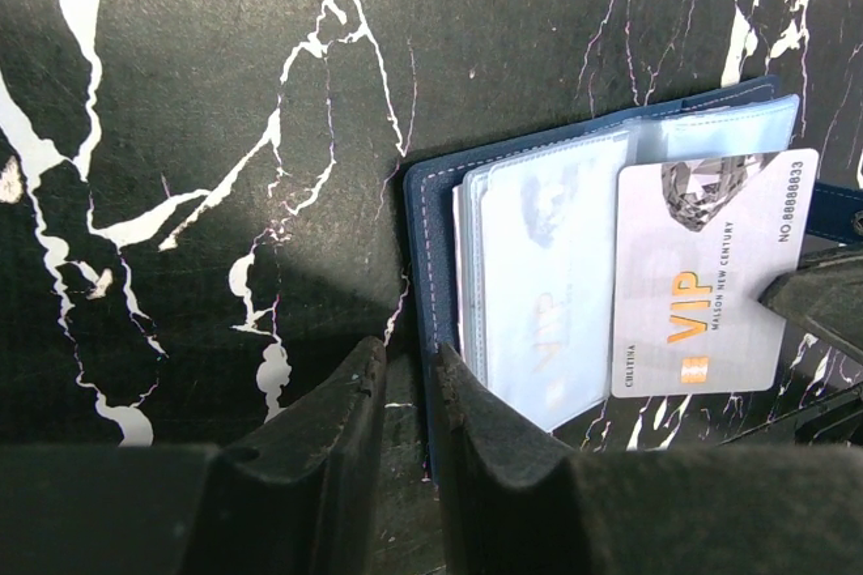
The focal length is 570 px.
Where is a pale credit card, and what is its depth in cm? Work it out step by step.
Pixel: (710, 212)
Opposite edges: (616, 268), (775, 276)
Apparent span = √((775 - 616)² + (276 - 268)²) = 159 px
True span ≈ 4.9 cm
Distance = focal length · true span / apparent span = 570 · 4.9 / 159 = 17.6 cm
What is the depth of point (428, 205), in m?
0.137
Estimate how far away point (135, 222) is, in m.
0.109
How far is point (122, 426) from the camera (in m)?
0.121
